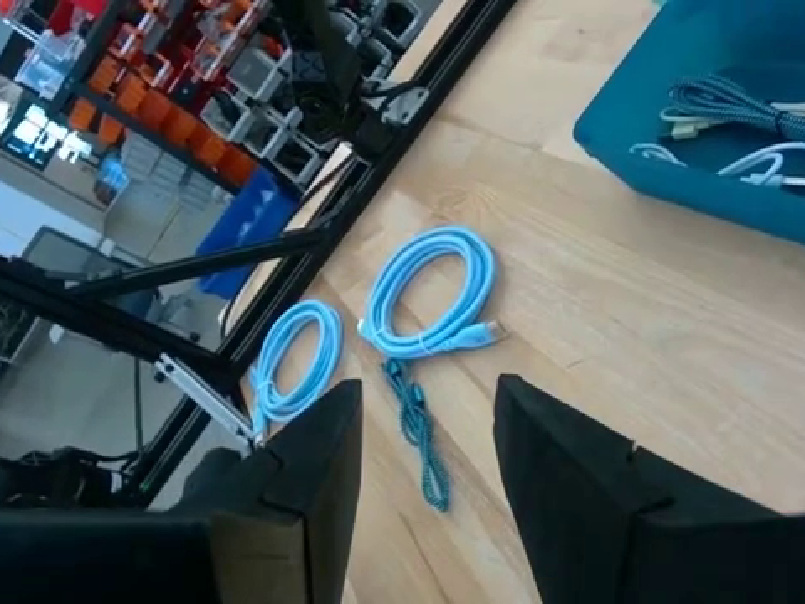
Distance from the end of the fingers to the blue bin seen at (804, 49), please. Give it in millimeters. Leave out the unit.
380
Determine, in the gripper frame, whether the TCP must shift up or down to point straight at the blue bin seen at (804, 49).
up
